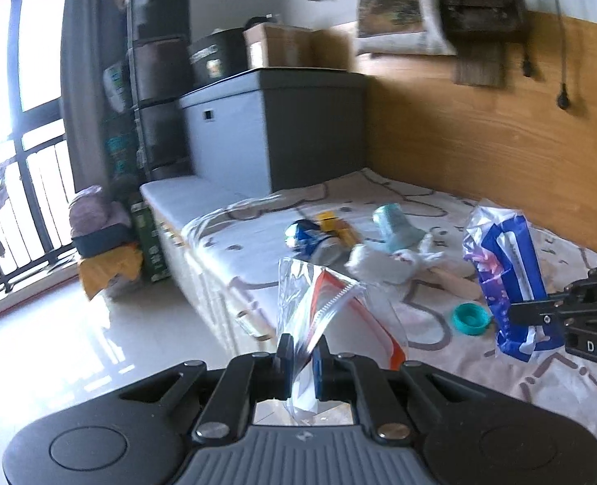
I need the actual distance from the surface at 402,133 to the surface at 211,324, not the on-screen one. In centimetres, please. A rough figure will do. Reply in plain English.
Straight-line distance, the surface at 402,133 to the surface at 211,324: 85 cm.
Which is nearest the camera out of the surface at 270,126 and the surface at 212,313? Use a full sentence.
Between the surface at 270,126 and the surface at 212,313, the lens is nearest to the surface at 270,126.
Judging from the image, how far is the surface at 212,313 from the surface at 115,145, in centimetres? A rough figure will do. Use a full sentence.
The distance from the surface at 212,313 to the surface at 115,145 is 124 cm.
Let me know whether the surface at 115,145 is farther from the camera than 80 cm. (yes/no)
Yes.
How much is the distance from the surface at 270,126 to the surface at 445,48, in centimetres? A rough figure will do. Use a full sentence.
A string stretched from the surface at 270,126 to the surface at 445,48 would measure 45 cm.
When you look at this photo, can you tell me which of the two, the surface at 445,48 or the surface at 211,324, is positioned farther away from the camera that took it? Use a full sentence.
Comparing how far the surface at 445,48 and the surface at 211,324 are from the camera, the farther is the surface at 211,324.
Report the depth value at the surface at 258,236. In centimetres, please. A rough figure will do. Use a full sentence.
From the lens, the surface at 258,236 is about 60 cm away.
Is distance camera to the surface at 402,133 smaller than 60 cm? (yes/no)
No.
